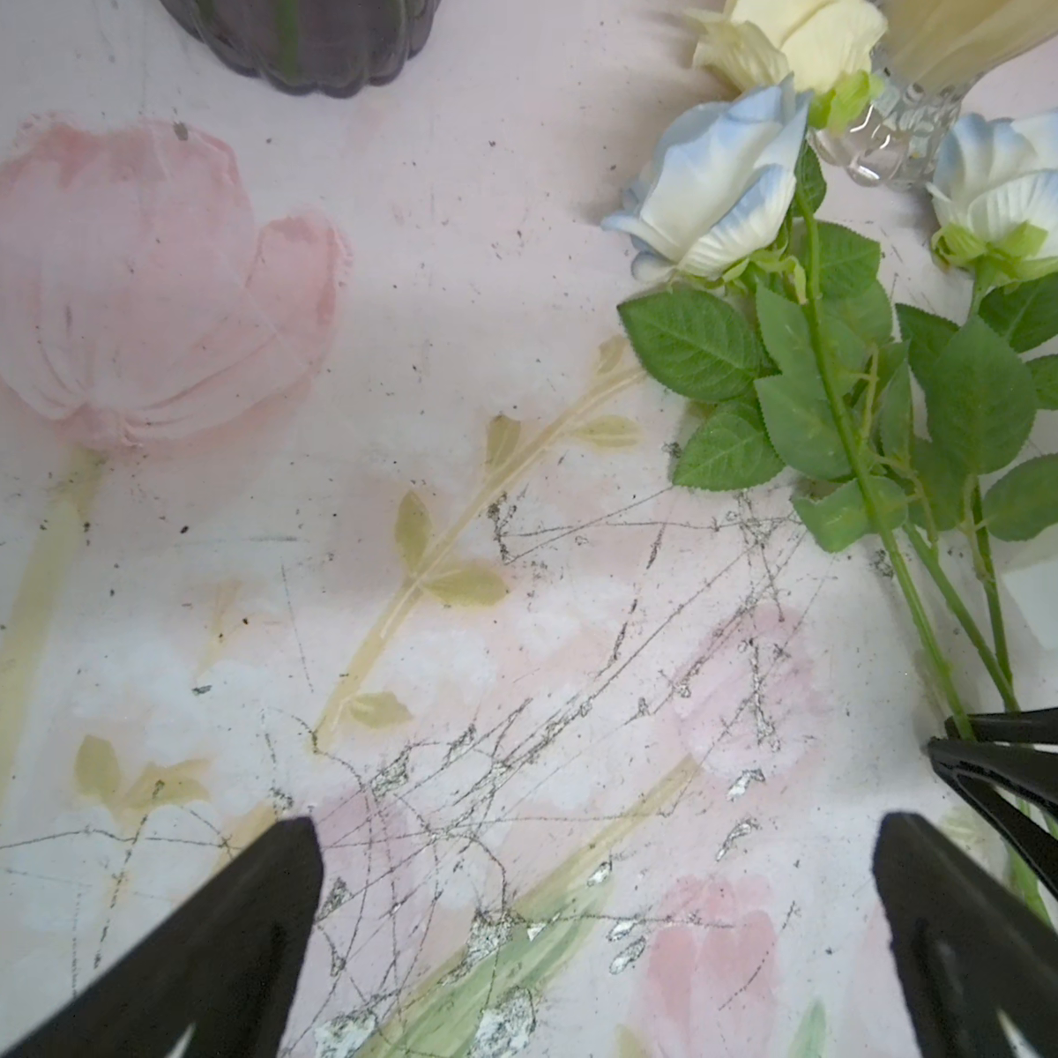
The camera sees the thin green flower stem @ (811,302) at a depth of 24.9 cm.
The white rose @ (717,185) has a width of 5.3 cm.
